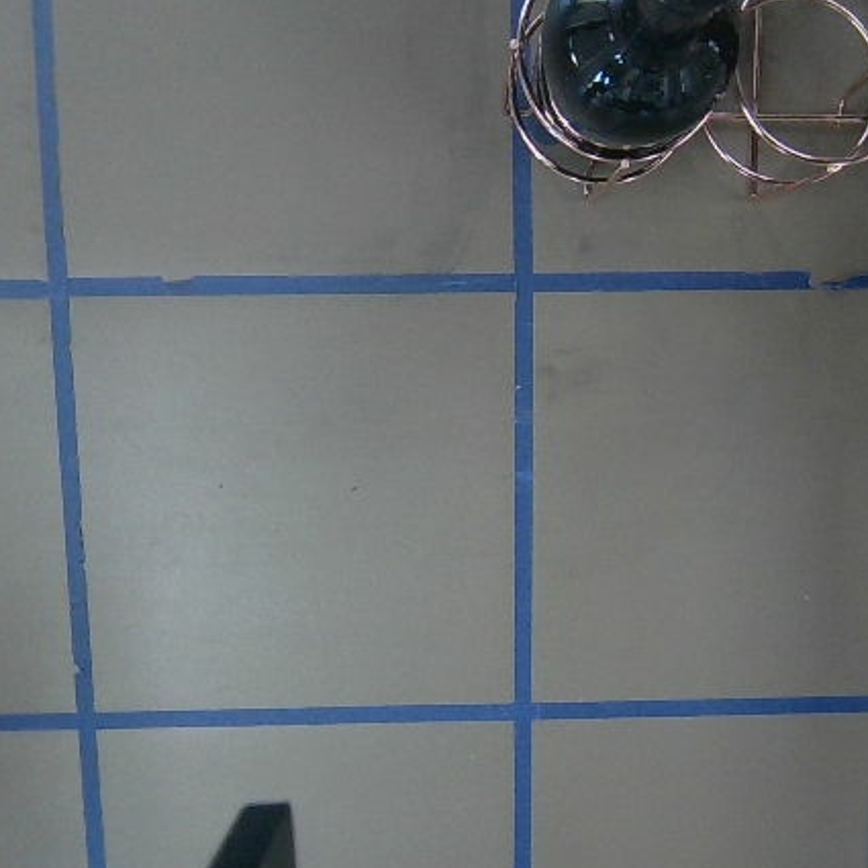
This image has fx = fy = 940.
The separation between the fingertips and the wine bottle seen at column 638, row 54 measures 0.251 meters.
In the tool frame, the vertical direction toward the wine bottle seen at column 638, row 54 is up.
